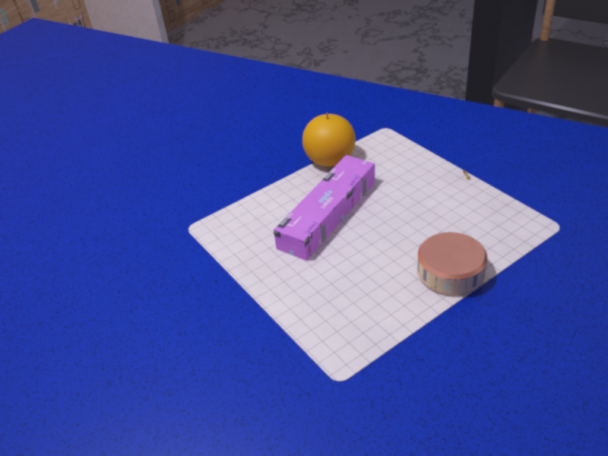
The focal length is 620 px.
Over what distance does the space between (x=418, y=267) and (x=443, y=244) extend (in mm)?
44

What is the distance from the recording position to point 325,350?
2.355ft

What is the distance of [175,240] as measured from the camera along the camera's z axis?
89.0cm

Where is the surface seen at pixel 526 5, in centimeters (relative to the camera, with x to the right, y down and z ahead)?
(79.6, -79.6, 223.1)

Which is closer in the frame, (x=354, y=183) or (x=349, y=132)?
(x=354, y=183)

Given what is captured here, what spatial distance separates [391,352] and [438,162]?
0.38m

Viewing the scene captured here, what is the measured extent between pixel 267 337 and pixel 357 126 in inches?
18.64

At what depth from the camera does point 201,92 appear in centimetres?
121.9

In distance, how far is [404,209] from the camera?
0.90 meters

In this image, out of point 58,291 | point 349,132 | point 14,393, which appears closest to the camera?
point 14,393

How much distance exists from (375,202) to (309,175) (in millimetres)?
123

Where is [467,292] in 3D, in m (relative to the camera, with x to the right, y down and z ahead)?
(0.200, 0.078, 0.760)

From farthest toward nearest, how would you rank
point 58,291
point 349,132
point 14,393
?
point 349,132
point 58,291
point 14,393

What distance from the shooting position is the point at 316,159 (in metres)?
0.96

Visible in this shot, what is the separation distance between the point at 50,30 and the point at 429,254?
1.20 meters

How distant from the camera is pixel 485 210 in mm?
879

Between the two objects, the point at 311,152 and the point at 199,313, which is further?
the point at 311,152

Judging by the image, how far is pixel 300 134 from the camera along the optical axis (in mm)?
1074

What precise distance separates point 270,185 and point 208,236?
141mm

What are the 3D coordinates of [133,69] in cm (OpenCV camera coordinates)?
(-36.2, -33.6, 132.2)

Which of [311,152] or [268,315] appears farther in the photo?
[311,152]

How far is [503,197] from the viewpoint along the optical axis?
0.90 m

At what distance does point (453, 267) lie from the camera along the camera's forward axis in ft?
2.47
